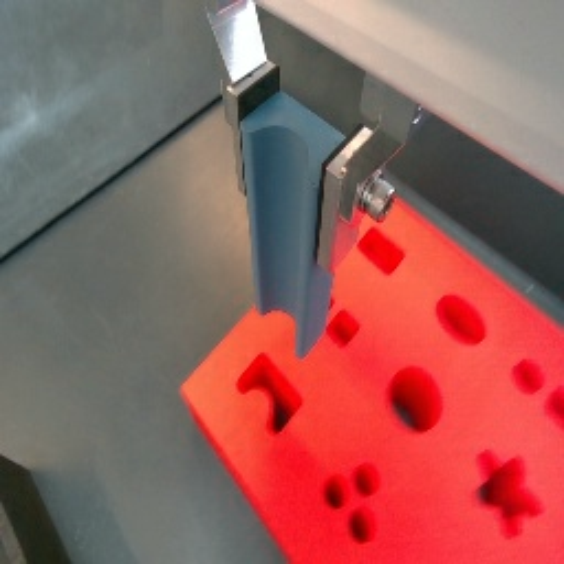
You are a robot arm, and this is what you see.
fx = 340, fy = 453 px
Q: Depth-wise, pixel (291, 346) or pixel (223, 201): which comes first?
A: pixel (291, 346)
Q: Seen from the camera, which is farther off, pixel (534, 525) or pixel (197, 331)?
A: pixel (197, 331)
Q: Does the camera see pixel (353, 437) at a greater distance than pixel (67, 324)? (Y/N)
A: N
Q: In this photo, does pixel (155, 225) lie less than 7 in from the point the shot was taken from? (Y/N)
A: N
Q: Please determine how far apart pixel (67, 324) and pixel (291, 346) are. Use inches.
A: roughly 8.6 in
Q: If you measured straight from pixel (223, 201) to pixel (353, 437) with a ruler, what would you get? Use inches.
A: roughly 9.6 in
